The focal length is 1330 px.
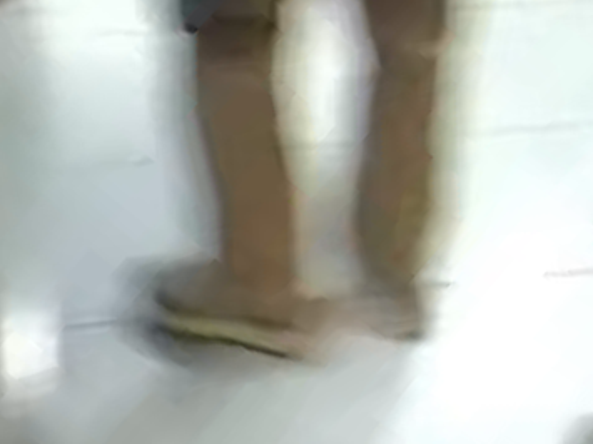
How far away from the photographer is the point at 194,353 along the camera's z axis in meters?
1.76

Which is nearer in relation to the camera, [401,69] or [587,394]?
[401,69]

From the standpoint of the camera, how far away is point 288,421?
70.50 inches

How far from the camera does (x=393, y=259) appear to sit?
5.789ft

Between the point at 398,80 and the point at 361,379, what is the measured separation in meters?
0.43

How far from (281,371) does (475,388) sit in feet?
0.89

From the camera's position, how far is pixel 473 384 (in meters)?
1.82

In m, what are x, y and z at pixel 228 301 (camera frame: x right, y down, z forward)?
(-0.090, 0.105, 1.761)

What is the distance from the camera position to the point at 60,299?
1680 millimetres

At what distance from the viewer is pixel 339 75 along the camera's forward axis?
1619 millimetres

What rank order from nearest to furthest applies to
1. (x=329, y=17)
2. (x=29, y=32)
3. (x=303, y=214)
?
(x=329, y=17) → (x=303, y=214) → (x=29, y=32)

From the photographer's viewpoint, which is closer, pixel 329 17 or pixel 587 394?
pixel 329 17

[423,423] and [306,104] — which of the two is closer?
[306,104]

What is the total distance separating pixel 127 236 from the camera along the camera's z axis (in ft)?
5.83

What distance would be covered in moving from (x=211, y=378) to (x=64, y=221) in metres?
0.28

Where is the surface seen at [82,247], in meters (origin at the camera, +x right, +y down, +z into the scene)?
(-0.276, 0.034, 1.743)

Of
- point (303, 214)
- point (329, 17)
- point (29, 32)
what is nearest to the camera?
point (329, 17)

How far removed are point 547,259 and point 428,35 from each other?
1.356 ft

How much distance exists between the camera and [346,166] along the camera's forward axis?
67.07 inches

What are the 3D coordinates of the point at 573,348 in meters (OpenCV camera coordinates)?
(0.382, 0.174, 1.814)

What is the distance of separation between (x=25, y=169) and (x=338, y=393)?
19.96 inches

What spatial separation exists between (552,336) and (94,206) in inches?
25.48

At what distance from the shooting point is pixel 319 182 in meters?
1.71
